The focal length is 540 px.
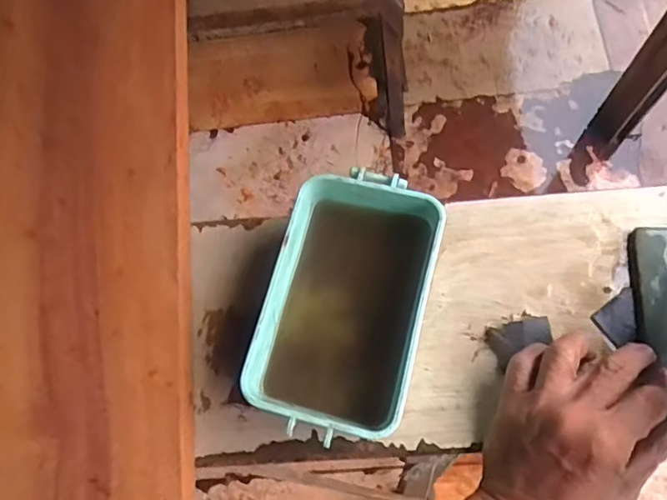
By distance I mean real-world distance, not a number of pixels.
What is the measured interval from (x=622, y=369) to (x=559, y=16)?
1.397 metres

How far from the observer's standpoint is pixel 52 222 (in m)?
0.452

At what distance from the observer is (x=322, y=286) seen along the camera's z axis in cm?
43.5

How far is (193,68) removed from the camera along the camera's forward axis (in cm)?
152.0

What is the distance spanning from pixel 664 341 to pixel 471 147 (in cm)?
107.8

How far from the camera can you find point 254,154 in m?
1.488

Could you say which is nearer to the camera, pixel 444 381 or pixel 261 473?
pixel 444 381

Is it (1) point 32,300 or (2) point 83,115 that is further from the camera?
(2) point 83,115

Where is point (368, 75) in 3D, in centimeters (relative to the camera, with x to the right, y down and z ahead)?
(10.0, -49.1, 152.8)

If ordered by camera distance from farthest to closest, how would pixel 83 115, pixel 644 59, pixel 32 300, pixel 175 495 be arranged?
pixel 644 59, pixel 83 115, pixel 32 300, pixel 175 495

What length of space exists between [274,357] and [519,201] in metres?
0.239

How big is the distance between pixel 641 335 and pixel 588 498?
0.134 meters

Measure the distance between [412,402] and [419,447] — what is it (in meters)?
0.032

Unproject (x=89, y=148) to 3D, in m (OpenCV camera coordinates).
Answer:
(-0.214, -0.089, 0.477)

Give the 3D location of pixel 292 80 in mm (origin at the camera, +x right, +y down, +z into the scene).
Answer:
(-117, -481, 1542)

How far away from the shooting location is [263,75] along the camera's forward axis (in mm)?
1541

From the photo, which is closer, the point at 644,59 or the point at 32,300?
the point at 32,300

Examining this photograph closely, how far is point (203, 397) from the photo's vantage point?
0.427 metres

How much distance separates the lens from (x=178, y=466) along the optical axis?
39.0 cm

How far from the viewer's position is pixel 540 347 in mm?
383

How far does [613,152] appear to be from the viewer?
1.376m

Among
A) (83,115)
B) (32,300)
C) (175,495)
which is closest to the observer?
(175,495)

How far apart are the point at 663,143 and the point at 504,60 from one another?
453 millimetres
